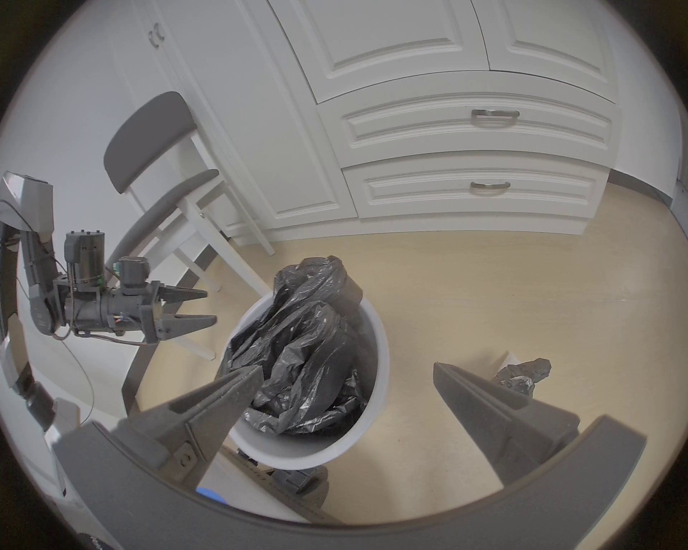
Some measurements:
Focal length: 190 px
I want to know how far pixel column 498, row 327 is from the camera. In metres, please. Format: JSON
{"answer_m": 0.326}
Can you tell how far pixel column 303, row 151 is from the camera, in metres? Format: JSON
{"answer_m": 0.470}
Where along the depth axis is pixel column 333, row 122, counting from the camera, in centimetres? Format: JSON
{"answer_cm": 37.9}
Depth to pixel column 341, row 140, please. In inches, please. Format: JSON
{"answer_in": 16.3}
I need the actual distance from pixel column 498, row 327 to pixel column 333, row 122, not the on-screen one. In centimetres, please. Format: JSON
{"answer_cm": 61.6}
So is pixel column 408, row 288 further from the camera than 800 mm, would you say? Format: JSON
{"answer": false}
